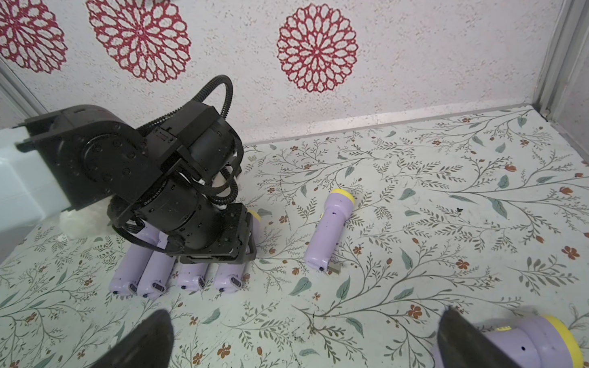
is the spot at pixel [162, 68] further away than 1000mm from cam no
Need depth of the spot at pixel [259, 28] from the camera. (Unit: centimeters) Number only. 55
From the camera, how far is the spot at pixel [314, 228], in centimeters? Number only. 46
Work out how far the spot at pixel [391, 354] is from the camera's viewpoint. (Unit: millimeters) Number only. 310
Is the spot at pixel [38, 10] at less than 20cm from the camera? no
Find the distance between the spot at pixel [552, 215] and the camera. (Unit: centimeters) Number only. 37
